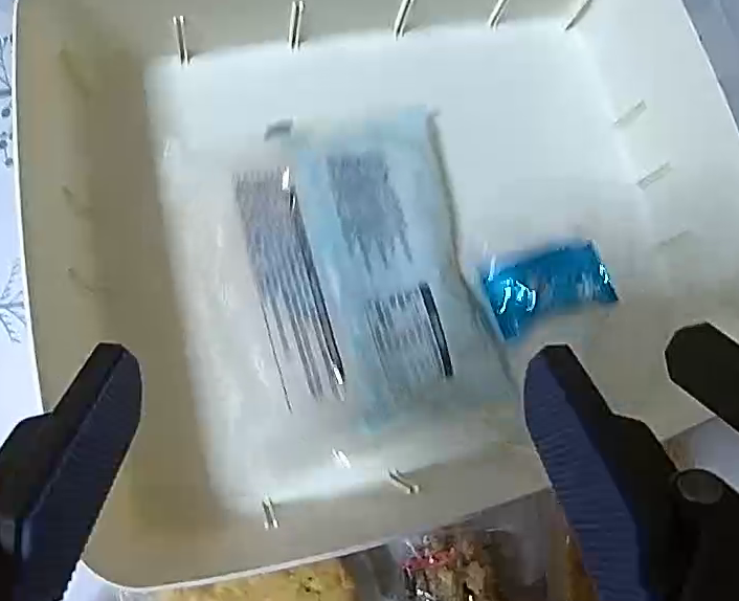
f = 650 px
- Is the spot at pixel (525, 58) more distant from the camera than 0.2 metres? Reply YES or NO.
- YES
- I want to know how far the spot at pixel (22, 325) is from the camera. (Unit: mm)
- 278 millimetres
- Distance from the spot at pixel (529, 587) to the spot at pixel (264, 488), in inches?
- 5.2 inches
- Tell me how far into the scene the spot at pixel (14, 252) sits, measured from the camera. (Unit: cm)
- 28.3 centimetres
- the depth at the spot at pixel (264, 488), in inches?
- 11.1 inches
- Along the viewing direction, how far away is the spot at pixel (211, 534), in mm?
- 255 millimetres
